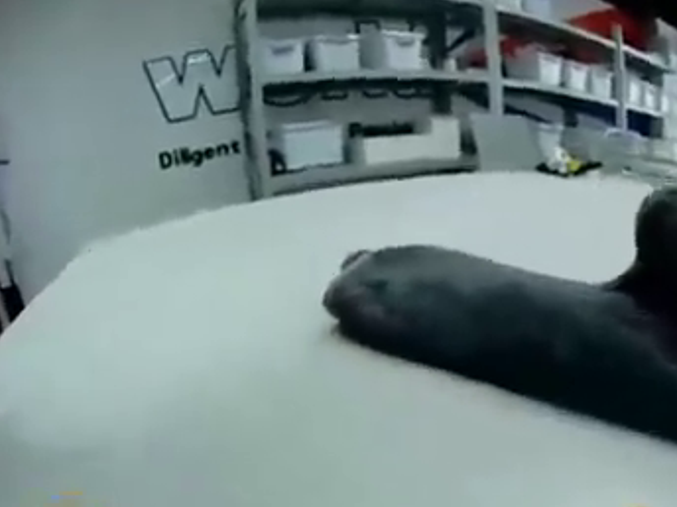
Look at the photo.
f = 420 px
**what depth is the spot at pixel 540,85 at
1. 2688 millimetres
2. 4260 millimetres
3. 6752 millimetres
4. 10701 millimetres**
1

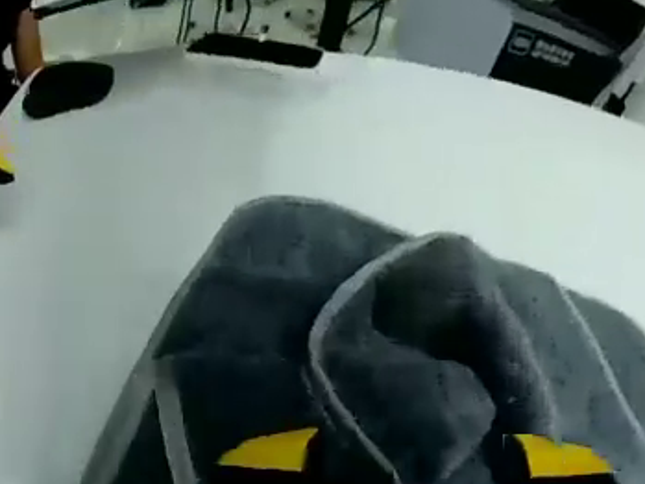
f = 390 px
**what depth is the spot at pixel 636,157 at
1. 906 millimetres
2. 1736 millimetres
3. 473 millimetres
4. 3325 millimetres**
3

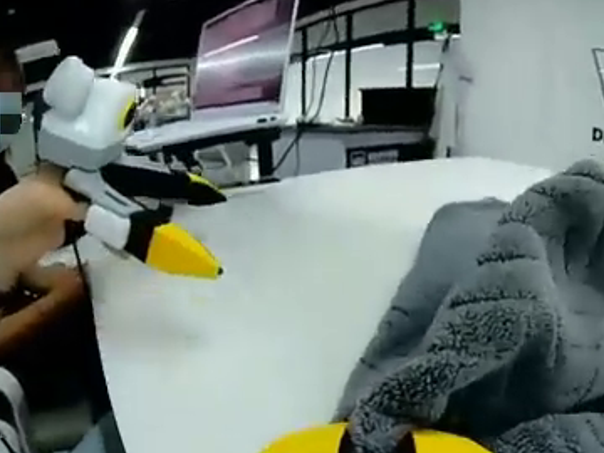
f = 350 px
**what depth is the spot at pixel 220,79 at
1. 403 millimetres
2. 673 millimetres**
2

